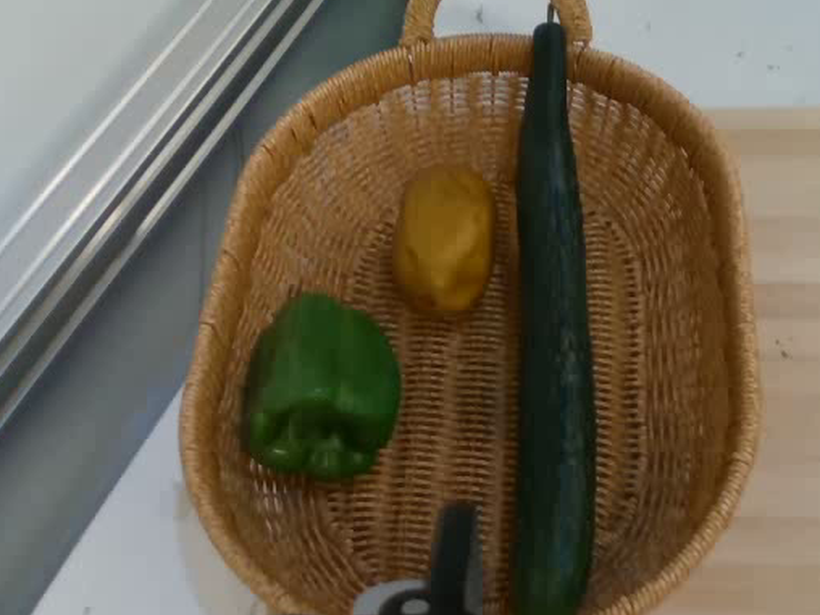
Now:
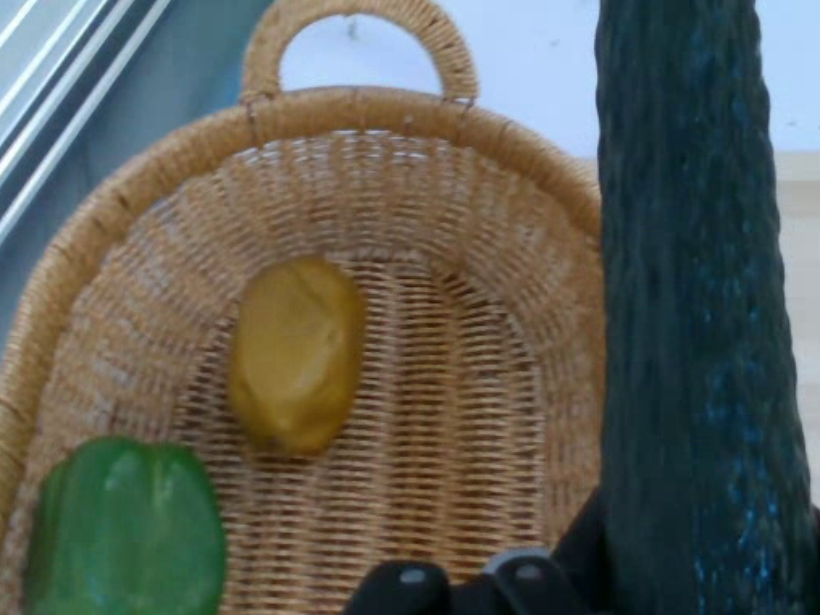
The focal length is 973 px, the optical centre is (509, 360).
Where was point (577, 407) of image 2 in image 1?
[671, 289]
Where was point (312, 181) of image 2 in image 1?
[451, 116]
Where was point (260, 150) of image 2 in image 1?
[413, 88]
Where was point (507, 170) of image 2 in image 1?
[614, 101]
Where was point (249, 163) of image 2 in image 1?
[404, 98]
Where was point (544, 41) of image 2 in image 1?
[638, 21]
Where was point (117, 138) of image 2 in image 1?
[262, 121]
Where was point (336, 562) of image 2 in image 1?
[477, 402]
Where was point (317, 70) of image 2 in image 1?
hidden
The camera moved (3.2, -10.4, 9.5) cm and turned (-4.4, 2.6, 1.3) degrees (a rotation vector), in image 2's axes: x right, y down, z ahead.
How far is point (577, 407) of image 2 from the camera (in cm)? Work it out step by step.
In image 1: (671, 289)
Lens distortion: small
Without the rotation = (671, 289) rotated by (4.4, -2.6, -1.3) degrees = (625, 211)
Disparity in y = 211 − 407 = -196 px
Pixels from centre = 211 − 360 = -149 px
Depth = (focal length × move down − pixels from centre × move ahead) / disparity = (973 × (-10.4) − (-149) × 9.5) / (-196) = (-10119.2 − (-1415.5)) / (-196) = -8703.7 / (-196) = 44.4 cm
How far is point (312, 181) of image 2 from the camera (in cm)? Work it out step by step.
In image 1: (451, 116)
Lens distortion: small
Without the rotation = (451, 116) rotated by (4.4, -2.6, -1.3) degrees = (398, 36)
Disparity in y = 36 − 181 = -145 px
Pixels from centre = 36 − 360 = -324 px
Depth = (focal length × move down − pixels from centre × move ahead) / disparity = (973 × (-10.4) − (-324) × 9.5) / (-145) = (-10119.2 − (-3078)) / (-145) = -7041.2 / (-145) = 48.6 cm
